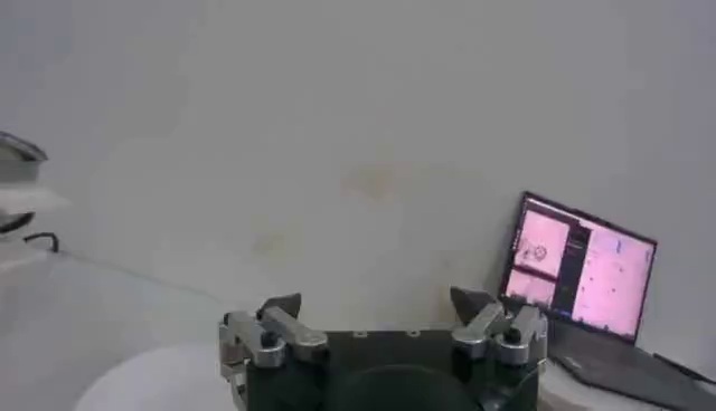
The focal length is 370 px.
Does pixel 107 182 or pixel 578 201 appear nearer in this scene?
pixel 107 182

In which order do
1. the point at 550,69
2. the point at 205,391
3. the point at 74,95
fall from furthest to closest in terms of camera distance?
the point at 550,69
the point at 74,95
the point at 205,391

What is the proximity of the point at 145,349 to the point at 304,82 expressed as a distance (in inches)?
19.75

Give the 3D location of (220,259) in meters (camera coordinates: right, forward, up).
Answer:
(-0.269, 0.701, -0.094)

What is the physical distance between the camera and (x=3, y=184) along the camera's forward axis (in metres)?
0.34

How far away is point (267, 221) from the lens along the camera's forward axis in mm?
702

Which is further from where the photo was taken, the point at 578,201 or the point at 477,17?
the point at 578,201

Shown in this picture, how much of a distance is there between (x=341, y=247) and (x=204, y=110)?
1.189 feet

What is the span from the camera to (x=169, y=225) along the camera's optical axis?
0.68 meters

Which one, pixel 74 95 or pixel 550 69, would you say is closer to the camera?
pixel 74 95

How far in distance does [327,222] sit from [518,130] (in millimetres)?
430

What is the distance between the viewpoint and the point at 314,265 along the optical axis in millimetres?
725

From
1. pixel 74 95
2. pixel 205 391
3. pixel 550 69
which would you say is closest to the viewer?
pixel 205 391

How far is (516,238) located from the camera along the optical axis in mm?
741

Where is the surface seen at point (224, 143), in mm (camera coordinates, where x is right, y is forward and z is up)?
(-252, 673, 125)

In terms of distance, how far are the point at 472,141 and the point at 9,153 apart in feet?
2.37

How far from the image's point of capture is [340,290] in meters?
0.74

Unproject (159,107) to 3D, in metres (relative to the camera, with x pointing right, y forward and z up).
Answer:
(-0.364, 0.655, 0.187)

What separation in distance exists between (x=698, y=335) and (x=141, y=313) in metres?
1.24

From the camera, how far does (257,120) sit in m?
0.67

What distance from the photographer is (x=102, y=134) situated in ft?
2.16

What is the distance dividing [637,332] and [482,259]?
0.37m

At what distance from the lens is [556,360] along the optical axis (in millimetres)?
522
